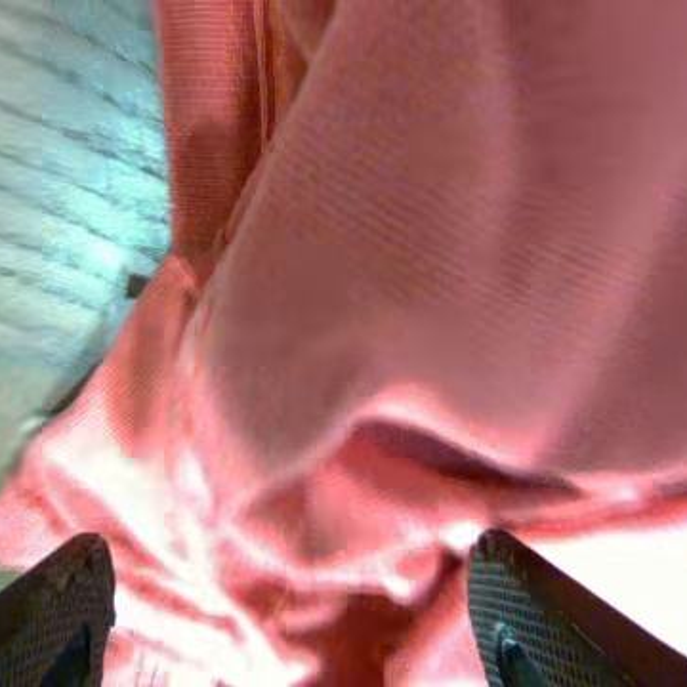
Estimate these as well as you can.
(1) wrist view, how much up or down to line the jaws with the red fabric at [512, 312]?
Solution: 37 millimetres up
(2) left or right of the jaws: the red fabric
Solution: Right
(3) How far ahead, along the approach direction, is the red fabric from the gripper fingers?
Solution: 12 millimetres
